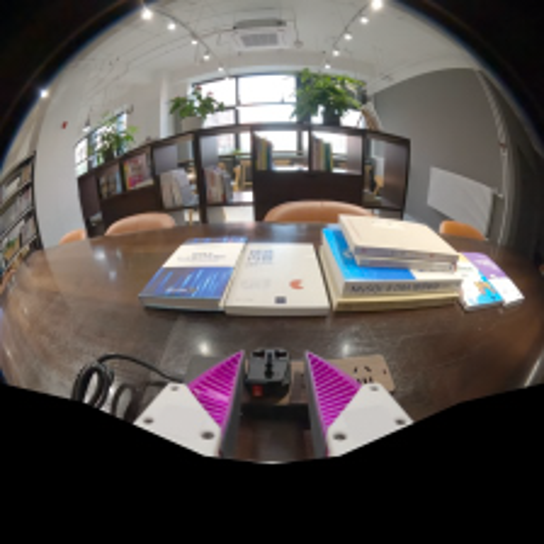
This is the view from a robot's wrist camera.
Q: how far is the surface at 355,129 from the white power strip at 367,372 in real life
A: ~152.2 cm
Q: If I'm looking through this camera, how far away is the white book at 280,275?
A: ~37.7 cm
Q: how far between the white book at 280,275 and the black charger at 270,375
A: ~22.3 cm
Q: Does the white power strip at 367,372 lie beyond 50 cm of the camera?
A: no
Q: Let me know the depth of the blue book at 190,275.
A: ~36.5 cm
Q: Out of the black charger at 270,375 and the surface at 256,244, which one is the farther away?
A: the surface at 256,244
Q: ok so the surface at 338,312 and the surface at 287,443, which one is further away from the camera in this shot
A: the surface at 338,312
